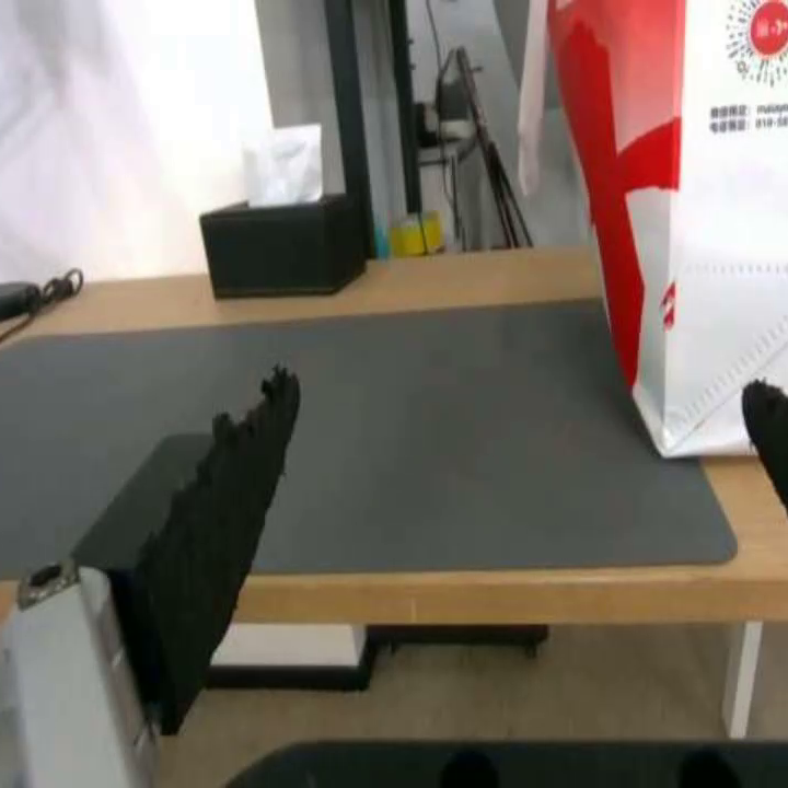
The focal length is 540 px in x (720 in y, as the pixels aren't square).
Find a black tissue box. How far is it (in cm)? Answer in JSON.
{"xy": [284, 250], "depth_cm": 76.0}
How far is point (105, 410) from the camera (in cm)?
51.4
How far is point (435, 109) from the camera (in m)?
2.447
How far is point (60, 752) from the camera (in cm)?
5.7
